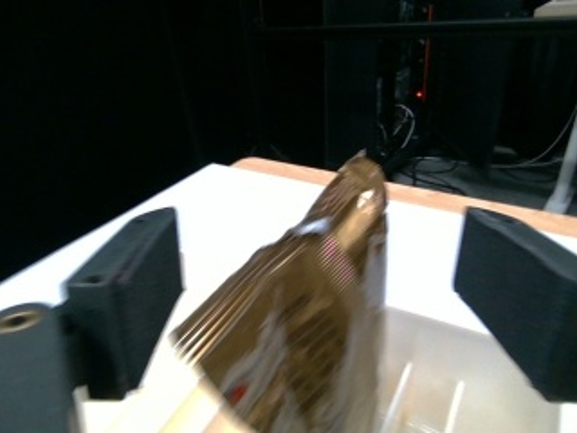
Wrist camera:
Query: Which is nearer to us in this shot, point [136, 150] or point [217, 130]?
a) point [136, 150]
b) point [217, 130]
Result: a
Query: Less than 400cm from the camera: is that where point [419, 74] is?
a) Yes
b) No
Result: a
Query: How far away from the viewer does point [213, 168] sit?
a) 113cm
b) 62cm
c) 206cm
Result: b
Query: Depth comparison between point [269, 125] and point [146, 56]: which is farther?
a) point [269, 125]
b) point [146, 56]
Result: a
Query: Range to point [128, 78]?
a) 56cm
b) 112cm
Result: b
